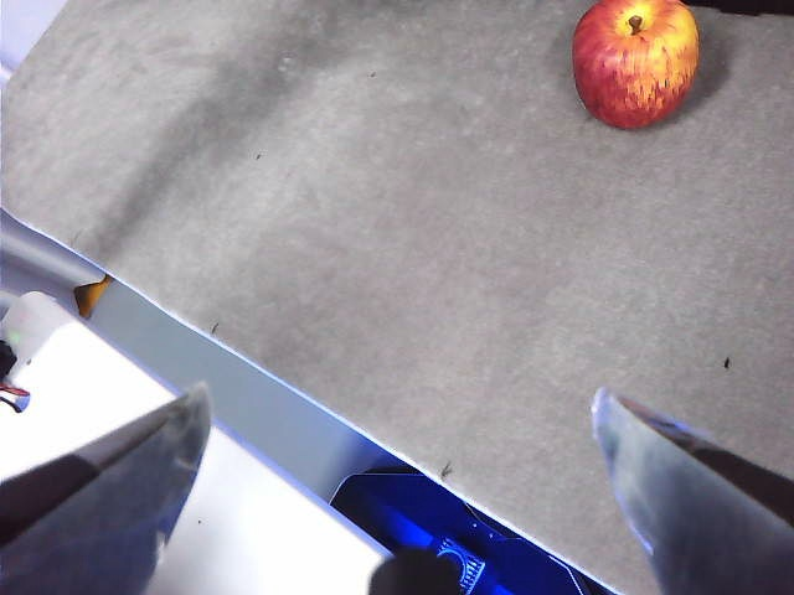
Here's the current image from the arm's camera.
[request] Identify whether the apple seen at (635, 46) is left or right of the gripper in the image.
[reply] right
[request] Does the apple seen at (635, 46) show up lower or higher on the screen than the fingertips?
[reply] higher
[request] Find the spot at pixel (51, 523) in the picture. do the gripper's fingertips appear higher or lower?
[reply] higher
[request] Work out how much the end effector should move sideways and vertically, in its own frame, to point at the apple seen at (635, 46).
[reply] right by 126 mm; up by 88 mm
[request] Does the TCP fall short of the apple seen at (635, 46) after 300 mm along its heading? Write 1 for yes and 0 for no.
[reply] 0
